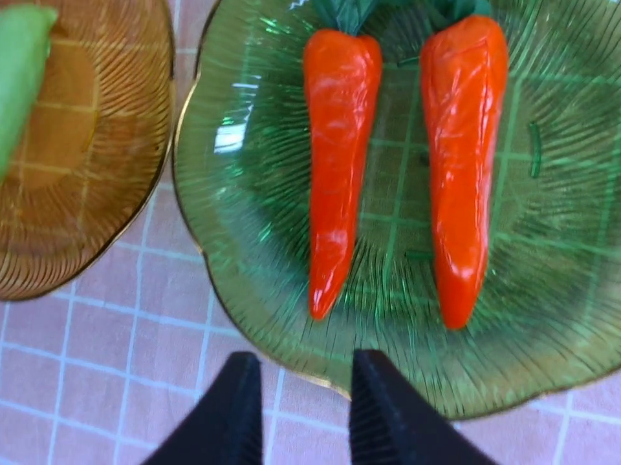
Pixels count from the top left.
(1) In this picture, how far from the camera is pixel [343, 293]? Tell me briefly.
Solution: Along the camera's viewing axis, pixel [343, 293] is 307 mm out.
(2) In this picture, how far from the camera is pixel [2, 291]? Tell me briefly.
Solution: Along the camera's viewing axis, pixel [2, 291] is 338 mm out.
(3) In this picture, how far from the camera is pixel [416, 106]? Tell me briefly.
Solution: Along the camera's viewing axis, pixel [416, 106] is 300 mm out.
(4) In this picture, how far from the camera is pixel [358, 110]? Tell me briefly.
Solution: Along the camera's viewing axis, pixel [358, 110] is 270 mm out.
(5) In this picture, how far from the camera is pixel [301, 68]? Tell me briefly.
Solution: Along the camera's viewing axis, pixel [301, 68] is 303 mm out.
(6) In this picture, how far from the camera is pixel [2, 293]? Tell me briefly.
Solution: Along the camera's viewing axis, pixel [2, 293] is 337 mm out.
